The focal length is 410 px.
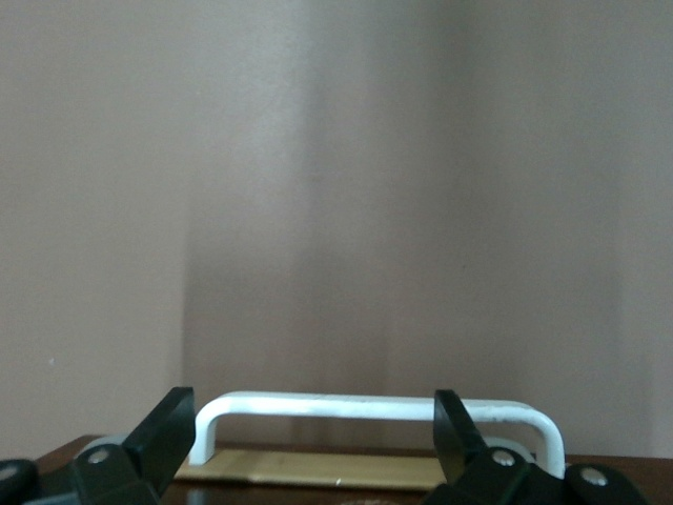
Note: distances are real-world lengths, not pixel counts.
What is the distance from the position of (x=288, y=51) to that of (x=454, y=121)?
150 millimetres

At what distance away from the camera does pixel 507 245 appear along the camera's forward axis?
0.329 meters

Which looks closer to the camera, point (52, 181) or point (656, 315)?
point (656, 315)

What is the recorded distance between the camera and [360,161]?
335 mm

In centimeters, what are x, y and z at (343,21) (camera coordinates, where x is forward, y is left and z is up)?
(33.8, -0.3, 19.7)

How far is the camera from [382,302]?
332 mm

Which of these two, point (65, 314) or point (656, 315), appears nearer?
point (656, 315)

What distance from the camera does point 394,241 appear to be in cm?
33.3

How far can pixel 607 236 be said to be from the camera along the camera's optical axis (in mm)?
325

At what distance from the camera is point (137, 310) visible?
340mm

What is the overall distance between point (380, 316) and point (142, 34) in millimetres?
312

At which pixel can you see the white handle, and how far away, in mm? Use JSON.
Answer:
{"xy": [373, 413], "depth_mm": 209}

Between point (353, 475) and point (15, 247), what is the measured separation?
341 mm

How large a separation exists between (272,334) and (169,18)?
0.282m

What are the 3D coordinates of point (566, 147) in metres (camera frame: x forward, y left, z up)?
(0.328, -0.184, 0.089)

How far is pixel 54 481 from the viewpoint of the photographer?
102mm

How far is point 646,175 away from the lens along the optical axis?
325mm
